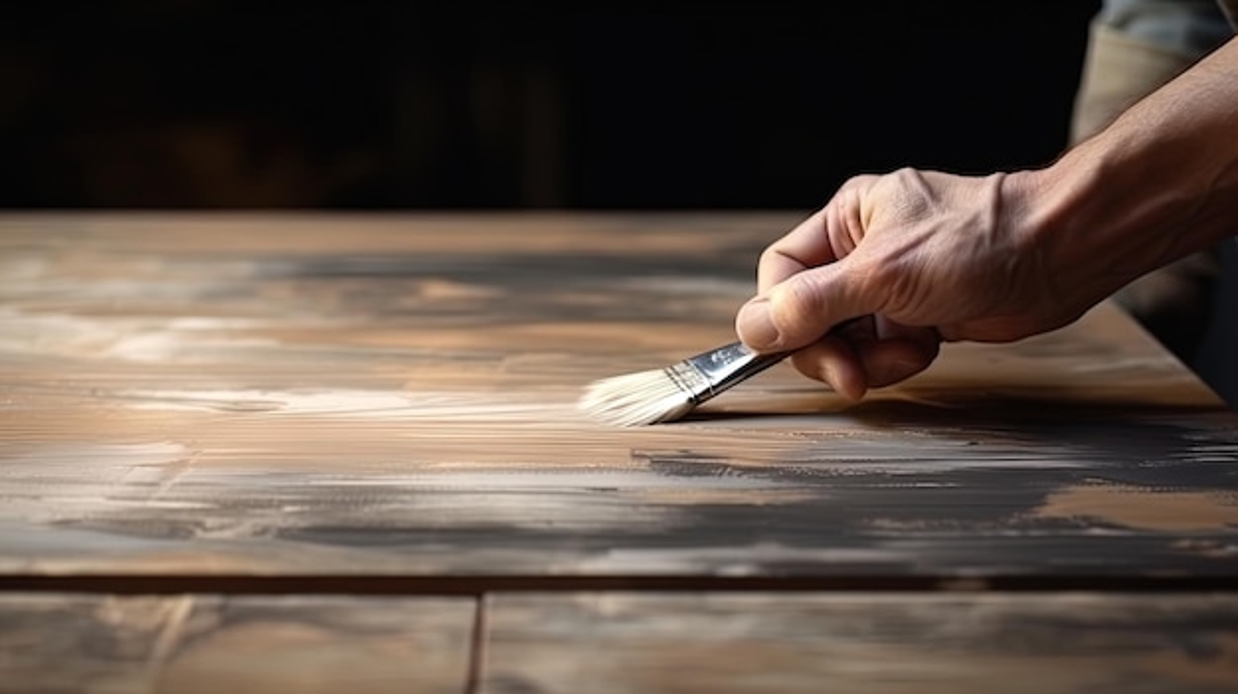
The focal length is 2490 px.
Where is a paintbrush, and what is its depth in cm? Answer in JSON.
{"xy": [673, 386], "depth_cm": 102.3}
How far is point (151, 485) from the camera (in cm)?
92.0
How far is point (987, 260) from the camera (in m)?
0.999
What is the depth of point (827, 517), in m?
0.894
